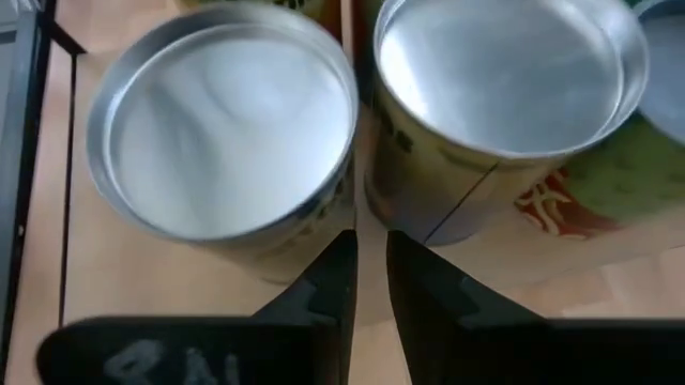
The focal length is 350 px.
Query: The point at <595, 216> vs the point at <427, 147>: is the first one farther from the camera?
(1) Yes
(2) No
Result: 1
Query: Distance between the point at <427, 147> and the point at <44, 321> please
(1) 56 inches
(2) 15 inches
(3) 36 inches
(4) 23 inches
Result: 2
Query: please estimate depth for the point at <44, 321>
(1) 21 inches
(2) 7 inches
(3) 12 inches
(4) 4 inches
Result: 3
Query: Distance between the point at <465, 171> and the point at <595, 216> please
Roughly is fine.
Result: 3 inches
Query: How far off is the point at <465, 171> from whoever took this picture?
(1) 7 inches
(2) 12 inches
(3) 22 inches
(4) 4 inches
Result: 4
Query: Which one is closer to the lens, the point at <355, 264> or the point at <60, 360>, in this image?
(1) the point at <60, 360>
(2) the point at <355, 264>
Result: 1
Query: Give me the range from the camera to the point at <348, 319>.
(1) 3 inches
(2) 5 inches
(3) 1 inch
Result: 1
